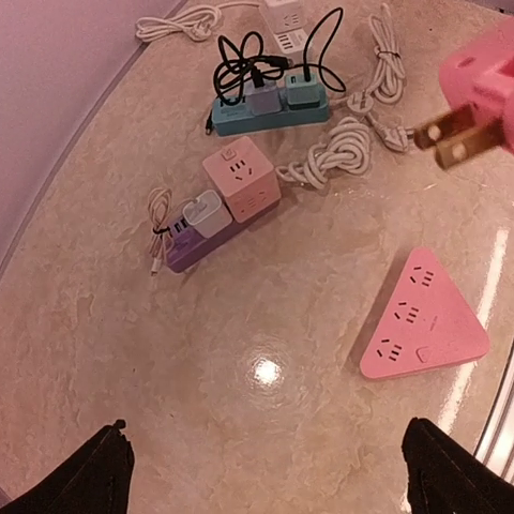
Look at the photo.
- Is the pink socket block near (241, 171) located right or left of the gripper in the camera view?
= left
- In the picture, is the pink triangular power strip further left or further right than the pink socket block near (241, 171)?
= right
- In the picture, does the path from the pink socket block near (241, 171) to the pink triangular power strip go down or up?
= down
